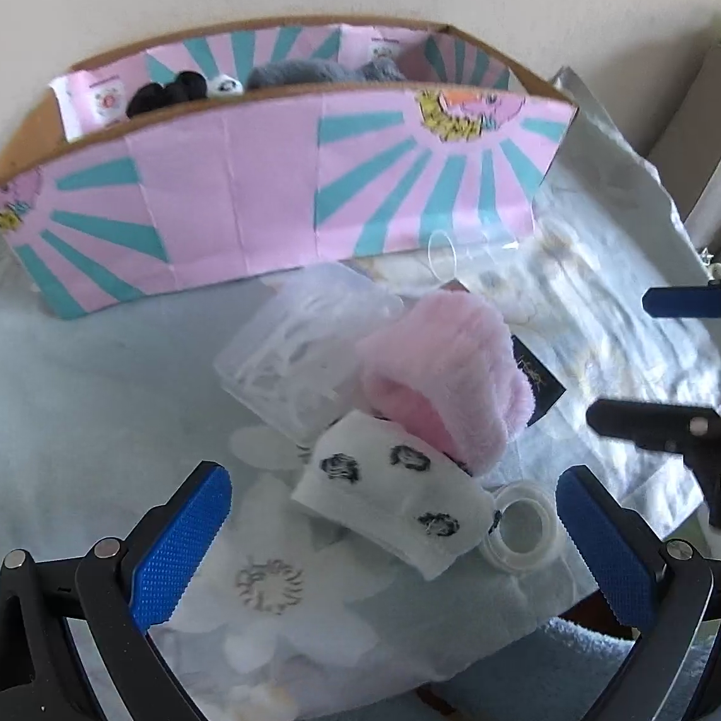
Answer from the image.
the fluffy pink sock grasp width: 75 mm.
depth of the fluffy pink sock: 144 mm.
